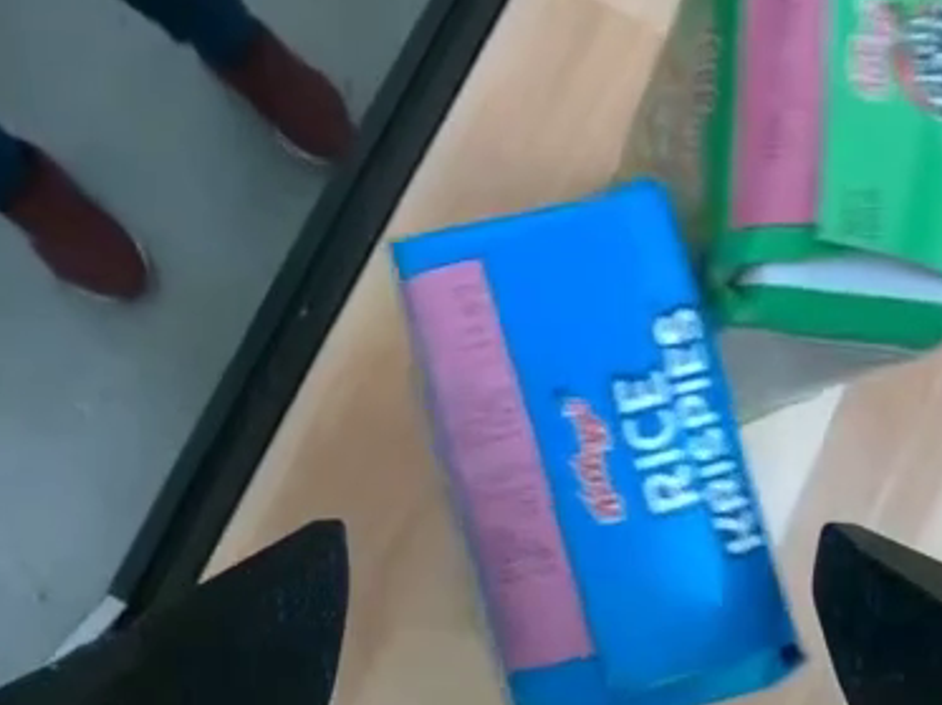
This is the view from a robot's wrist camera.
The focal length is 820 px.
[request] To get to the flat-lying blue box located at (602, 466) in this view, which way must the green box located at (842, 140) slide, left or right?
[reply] left
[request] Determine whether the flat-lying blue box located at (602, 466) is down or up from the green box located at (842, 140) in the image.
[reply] down
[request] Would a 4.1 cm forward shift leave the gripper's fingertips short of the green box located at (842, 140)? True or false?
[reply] false
